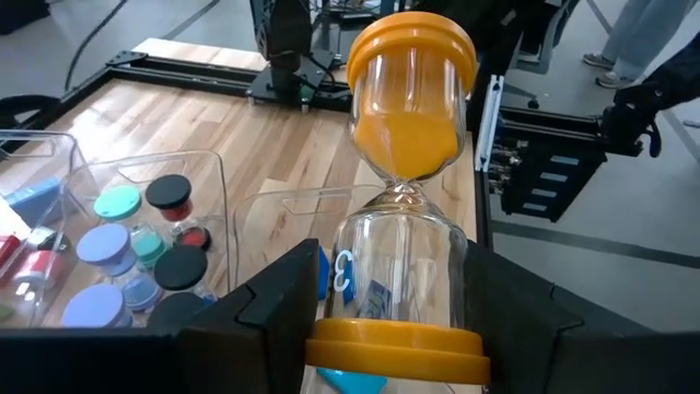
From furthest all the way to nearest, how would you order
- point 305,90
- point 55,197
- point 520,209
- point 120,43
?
1. point 120,43
2. point 520,209
3. point 305,90
4. point 55,197

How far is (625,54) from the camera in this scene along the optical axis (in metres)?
2.526

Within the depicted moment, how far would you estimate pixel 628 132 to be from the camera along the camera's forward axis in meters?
0.596

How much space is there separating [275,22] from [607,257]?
1.752 meters

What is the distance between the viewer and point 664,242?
169.1 cm

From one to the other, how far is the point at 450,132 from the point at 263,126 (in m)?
0.582

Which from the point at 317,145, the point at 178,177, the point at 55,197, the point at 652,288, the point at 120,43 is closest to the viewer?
the point at 178,177

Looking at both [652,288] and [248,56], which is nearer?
[248,56]

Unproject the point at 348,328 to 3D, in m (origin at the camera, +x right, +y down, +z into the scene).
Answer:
(-0.001, 0.027, 0.074)

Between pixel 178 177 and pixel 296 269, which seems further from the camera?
pixel 178 177

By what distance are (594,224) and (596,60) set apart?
5.773 ft

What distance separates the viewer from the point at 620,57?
2579 mm

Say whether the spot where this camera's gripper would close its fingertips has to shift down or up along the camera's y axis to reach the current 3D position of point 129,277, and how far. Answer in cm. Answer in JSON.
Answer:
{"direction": "down", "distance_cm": 6.2}

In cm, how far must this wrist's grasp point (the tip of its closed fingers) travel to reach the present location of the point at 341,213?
39.8

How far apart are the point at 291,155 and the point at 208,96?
256 mm

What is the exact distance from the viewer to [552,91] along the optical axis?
249.3cm

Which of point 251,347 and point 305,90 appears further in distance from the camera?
point 305,90

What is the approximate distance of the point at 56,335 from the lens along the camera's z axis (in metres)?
0.035

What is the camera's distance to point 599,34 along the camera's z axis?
3269 mm

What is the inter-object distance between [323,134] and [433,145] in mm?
546

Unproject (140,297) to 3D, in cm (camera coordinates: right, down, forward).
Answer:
(-23.1, 10.6, 38.3)

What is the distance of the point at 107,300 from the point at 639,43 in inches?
129.10

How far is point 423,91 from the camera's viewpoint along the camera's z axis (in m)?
0.107

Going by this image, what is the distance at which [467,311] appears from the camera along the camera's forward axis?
0.094m

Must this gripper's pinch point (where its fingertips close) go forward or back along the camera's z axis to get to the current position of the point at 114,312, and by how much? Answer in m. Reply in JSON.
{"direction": "forward", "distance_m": 0.178}

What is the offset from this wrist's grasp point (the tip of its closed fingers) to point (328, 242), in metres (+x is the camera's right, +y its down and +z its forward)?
(-0.042, 0.038, 0.363)

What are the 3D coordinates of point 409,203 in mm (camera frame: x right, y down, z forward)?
(15, 1, 92)
